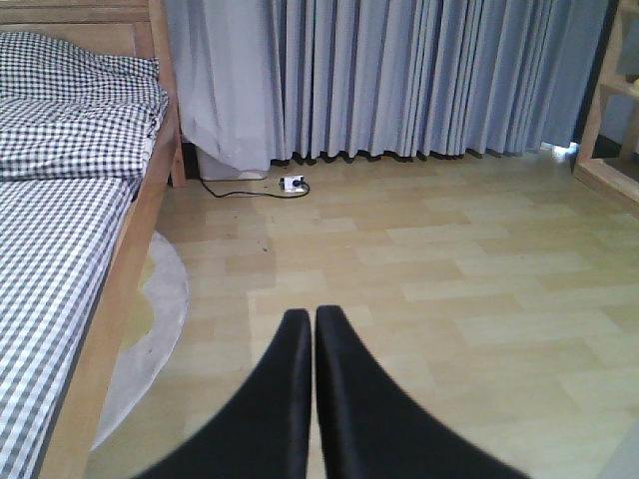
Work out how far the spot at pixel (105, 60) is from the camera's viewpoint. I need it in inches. Roughly 77.9 in.
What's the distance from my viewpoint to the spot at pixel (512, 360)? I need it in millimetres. Maybe 1385 mm.
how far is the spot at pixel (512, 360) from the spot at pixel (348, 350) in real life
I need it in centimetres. About 145.2 cm apart.
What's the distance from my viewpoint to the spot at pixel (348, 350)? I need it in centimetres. Estimated at 9.5 cm.
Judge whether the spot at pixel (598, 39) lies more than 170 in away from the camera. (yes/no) No
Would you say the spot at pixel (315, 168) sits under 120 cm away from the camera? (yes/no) No
